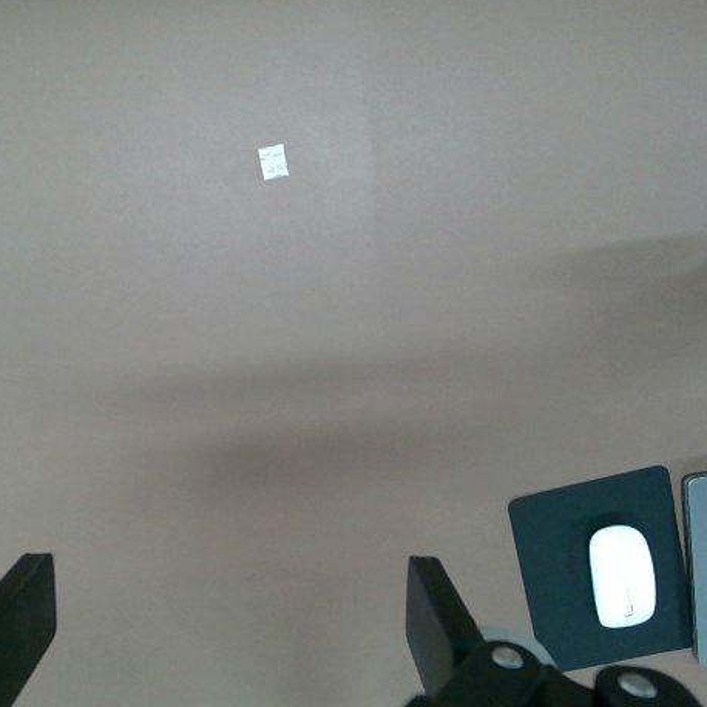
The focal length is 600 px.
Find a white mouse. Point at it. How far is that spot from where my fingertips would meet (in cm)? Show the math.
Where the fingertips would meet: pixel (232, 569), depth ~ 16.4 cm
White mouse: pixel (624, 582), depth ~ 59.9 cm
Ahead = object depth - fingertip depth = 59.9 - 16.4 = 43.5 cm
Right of the fingertips ~ 36.8 cm
Down from the fingertips ~ 18.0 cm
Distance = sqrt(ahead**2 + right**2 + down**2) = sqrt(43.5**2 + 36.8**2 + 18.0**2) = 59.8 cm
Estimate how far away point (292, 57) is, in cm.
54.2
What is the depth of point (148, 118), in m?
0.56
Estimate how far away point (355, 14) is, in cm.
53.3
